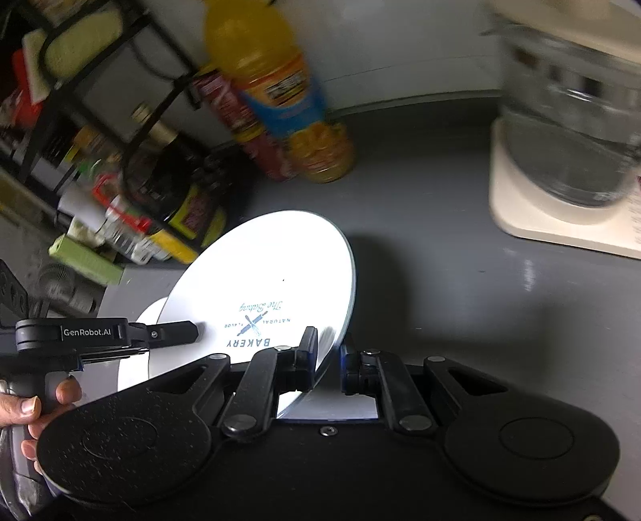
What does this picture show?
A black gripper holds a white plate with printed lettering above a grey counter.
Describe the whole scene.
A black two-fingered gripper is at a white plate over a grey countertop, with a hand on a black handle at the left. Behind it are a yellow bottle with a blue and orange label and a dark rack crowded with bottles and other items. A clear container on a white base stands at the upper right.
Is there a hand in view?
Yes, at the left edge.
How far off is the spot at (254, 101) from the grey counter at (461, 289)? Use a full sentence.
The actual distance between the grey counter at (461, 289) and the spot at (254, 101) is close to 270mm.
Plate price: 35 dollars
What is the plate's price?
The plate's price is 35 dollars.
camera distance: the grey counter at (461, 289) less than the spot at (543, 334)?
Nope.
